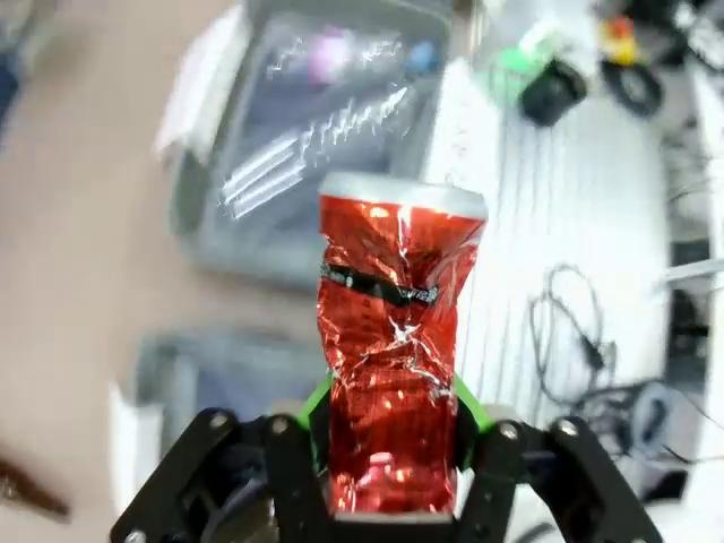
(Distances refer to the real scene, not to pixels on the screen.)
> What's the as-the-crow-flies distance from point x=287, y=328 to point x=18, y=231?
34 centimeters
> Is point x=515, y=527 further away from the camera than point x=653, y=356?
nope
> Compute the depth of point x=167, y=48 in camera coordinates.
44 centimeters
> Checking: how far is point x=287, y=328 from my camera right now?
40 centimeters
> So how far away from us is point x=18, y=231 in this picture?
35 centimeters
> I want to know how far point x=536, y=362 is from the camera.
46 centimeters
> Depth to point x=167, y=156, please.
40 centimeters
